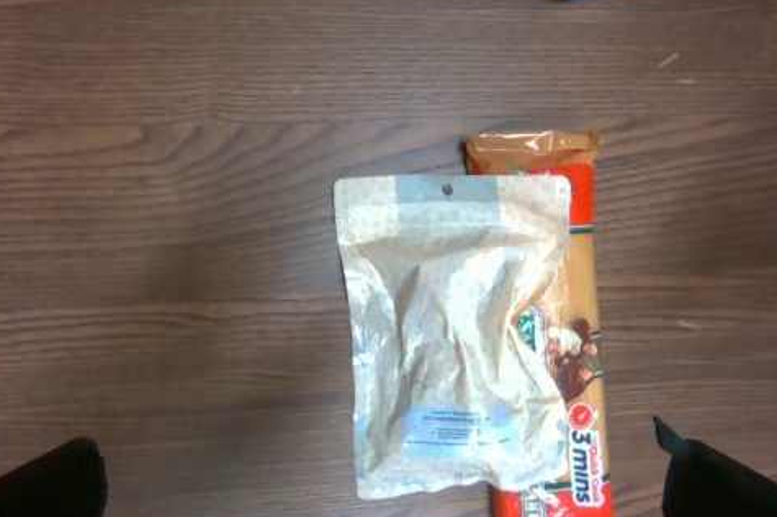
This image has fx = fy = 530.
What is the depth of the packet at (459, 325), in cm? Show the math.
Physical size ≈ 21.9 cm
Opposite edges: (451, 177), (468, 483)
Size in the image = √((468 − 451)² + (483 − 177)²) = 306 px
Depth = focal length × physical size ÷ size in the image = 530 × 21.9 ÷ 306 = 37.9 cm
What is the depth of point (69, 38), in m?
0.36
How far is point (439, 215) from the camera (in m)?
0.38
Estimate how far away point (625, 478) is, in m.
0.42
